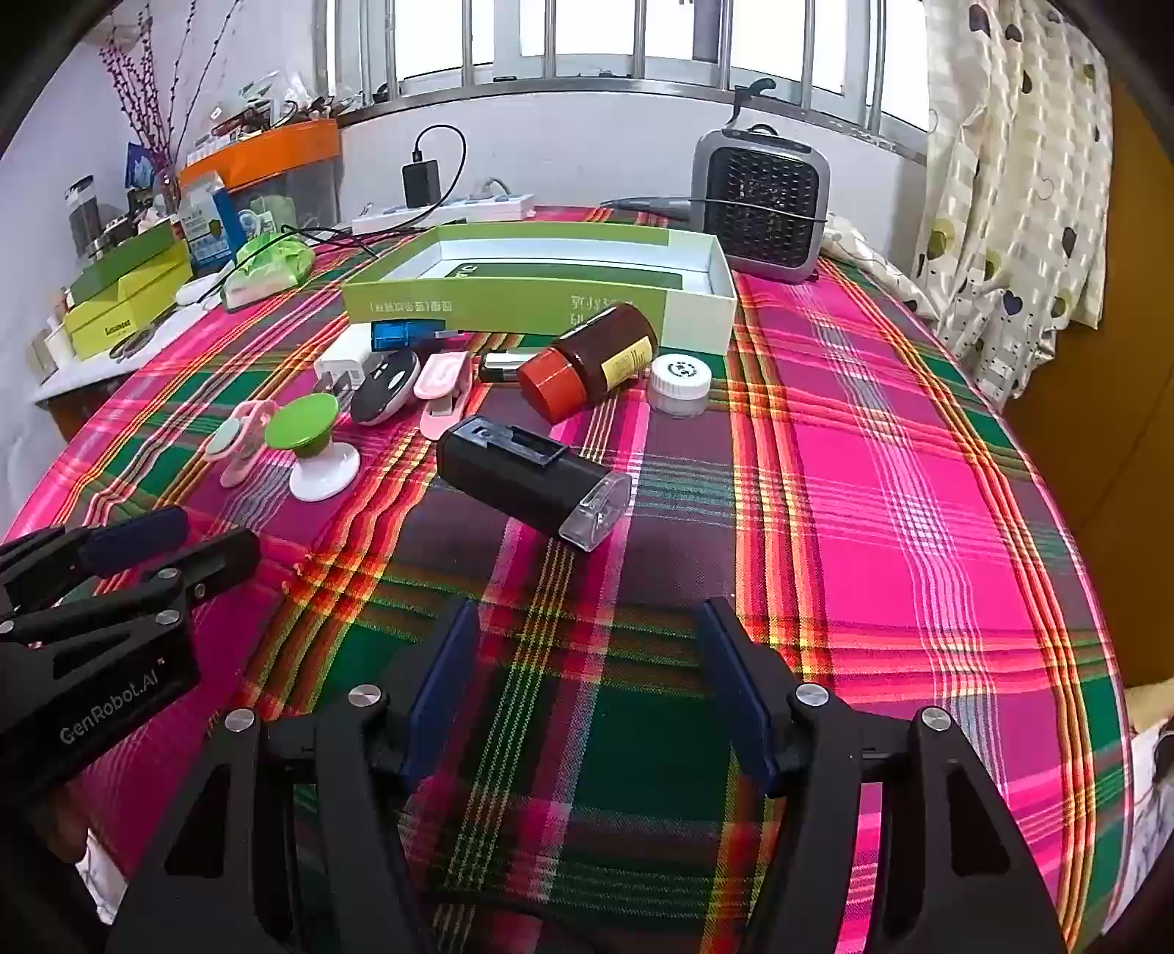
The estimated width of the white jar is 2.7 centimeters.
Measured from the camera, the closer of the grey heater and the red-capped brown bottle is the red-capped brown bottle.
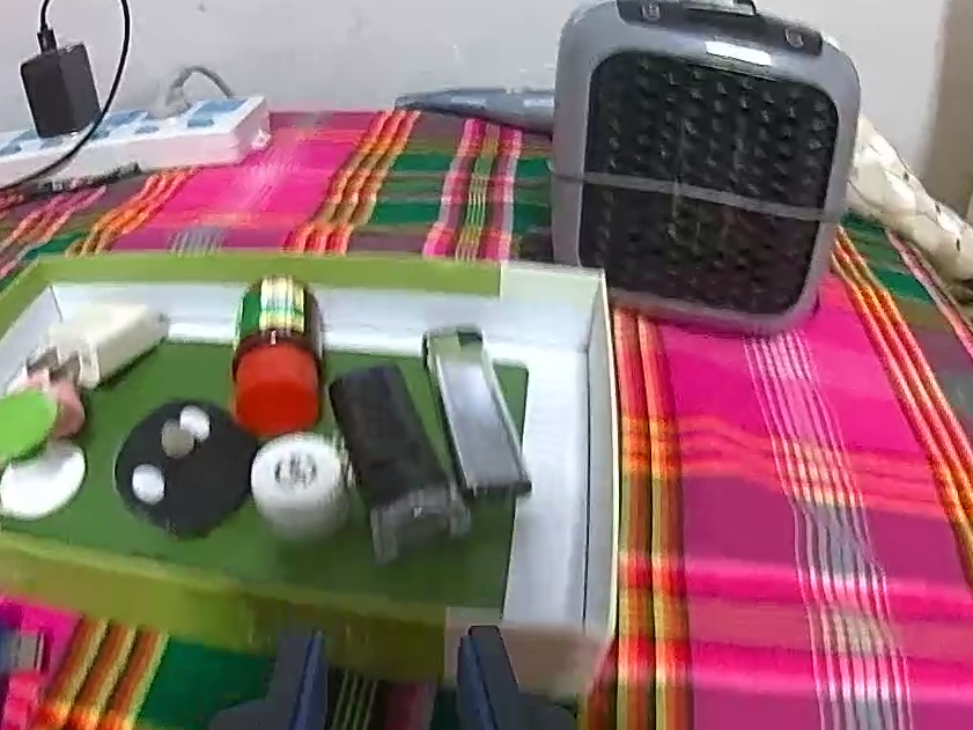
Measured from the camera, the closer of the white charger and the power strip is the white charger.
